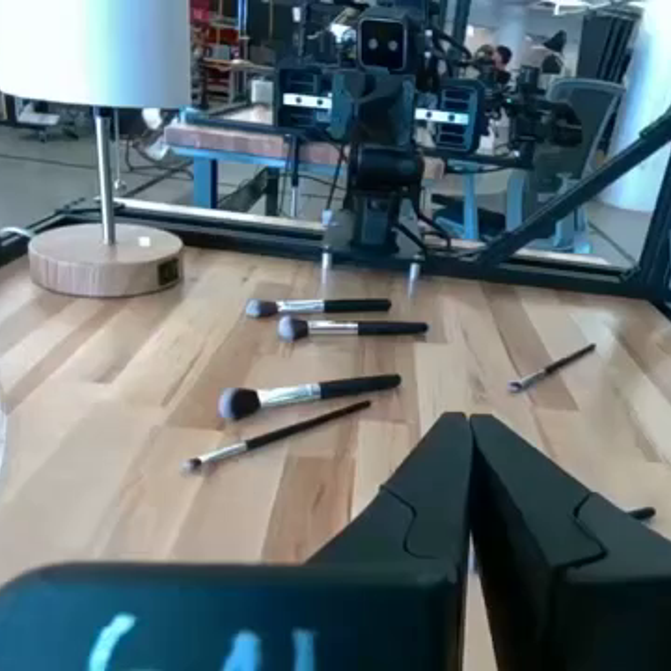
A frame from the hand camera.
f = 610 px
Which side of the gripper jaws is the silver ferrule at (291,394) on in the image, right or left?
left

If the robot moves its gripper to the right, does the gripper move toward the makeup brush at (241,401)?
no

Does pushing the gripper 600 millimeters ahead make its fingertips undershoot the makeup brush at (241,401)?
no

